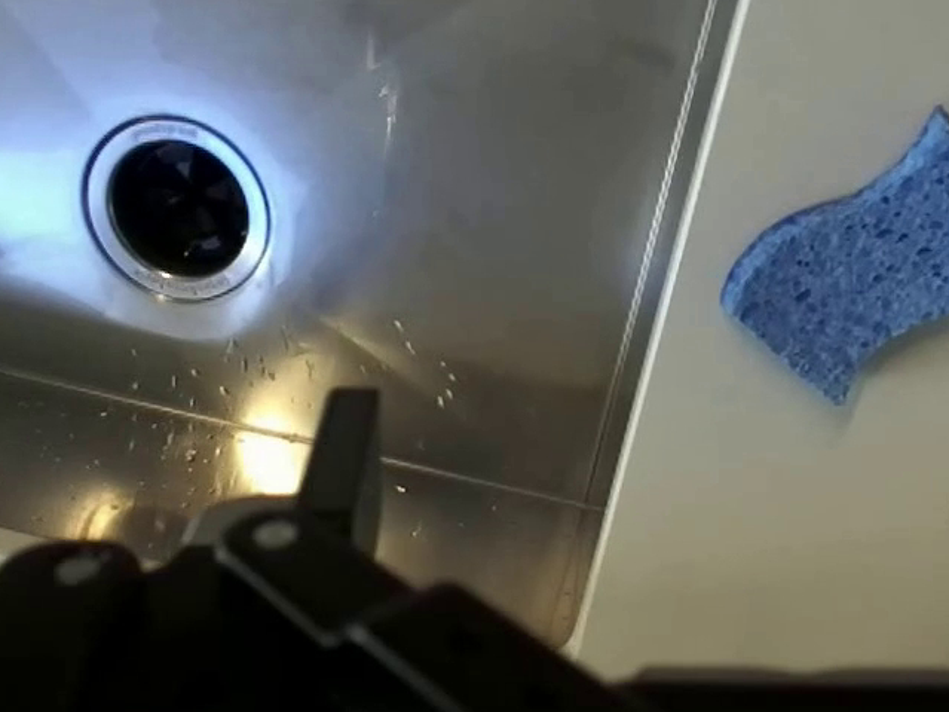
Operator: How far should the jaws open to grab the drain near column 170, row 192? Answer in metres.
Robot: 0.116 metres
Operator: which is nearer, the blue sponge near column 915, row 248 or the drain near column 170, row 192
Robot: the blue sponge
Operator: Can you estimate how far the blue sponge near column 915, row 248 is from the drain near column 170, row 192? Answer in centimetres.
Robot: 43.1 centimetres
